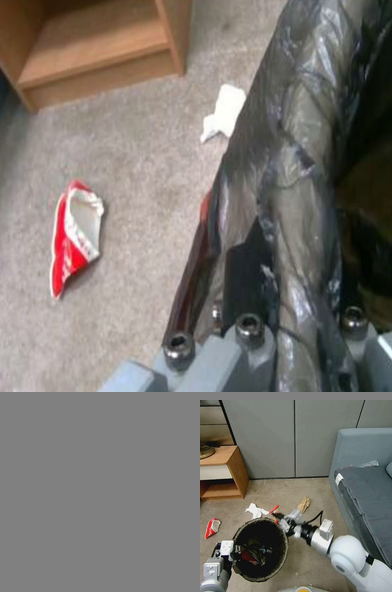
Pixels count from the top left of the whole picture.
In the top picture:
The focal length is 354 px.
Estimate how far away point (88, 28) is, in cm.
84.3
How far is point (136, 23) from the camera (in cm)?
80.6
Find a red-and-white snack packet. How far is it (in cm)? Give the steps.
Pixel: (72, 232)
Edge pixels: (53, 238), (99, 243)
Span in pixels = sqrt((99 - 53)^2 + (243 - 238)^2) = 46 px
Physical span ≈ 8.0 cm
Depth = focal length * physical span / span in pixels = 354 * 8.0 / 46 = 61.6 cm
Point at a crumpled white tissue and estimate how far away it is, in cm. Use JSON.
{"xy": [222, 112], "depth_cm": 68.6}
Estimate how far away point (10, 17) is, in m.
0.802
